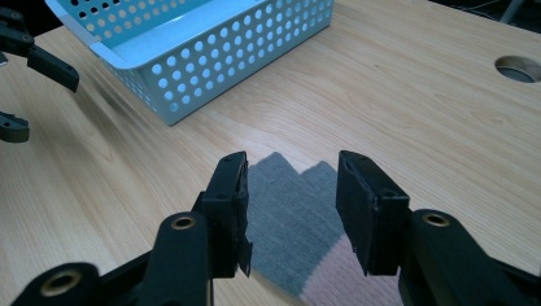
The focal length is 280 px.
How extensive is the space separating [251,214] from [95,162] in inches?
6.69

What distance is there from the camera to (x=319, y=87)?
32.2cm

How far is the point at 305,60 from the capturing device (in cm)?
35.5

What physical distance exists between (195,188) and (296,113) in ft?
0.424

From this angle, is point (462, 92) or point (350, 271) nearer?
point (350, 271)

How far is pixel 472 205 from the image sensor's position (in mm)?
225

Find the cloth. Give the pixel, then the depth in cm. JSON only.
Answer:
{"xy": [293, 213], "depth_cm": 22.0}

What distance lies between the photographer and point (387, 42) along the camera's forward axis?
1.210 ft

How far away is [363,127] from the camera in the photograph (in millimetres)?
282

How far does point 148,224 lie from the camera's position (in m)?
0.231

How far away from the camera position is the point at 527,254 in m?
0.201

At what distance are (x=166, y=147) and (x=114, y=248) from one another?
0.338ft

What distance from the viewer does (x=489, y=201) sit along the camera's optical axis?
0.743ft

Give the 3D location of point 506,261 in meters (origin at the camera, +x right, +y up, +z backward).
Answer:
(0.167, -0.077, -0.199)

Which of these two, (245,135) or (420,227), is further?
(245,135)

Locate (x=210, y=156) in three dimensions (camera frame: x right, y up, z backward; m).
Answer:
(-0.057, -0.003, -0.271)

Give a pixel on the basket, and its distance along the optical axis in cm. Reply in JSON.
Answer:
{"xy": [216, 57], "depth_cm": 28.4}

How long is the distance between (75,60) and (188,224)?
42.7 cm

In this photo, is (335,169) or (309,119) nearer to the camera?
(335,169)
